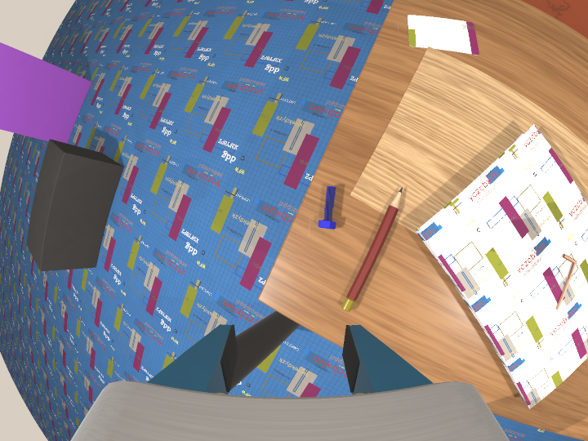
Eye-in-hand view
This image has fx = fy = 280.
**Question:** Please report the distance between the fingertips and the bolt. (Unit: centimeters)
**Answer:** 17.8 cm from the fingertips.

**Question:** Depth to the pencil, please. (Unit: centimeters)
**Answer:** The camera is 25.8 cm from the pencil.

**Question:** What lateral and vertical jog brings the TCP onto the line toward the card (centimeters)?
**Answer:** 18.0 cm to the right and 22.4 cm up should do it.

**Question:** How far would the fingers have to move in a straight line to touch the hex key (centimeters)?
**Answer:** I estimate 27.0 cm.

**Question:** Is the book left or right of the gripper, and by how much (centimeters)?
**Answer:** For the book: 20.9 cm to the right.

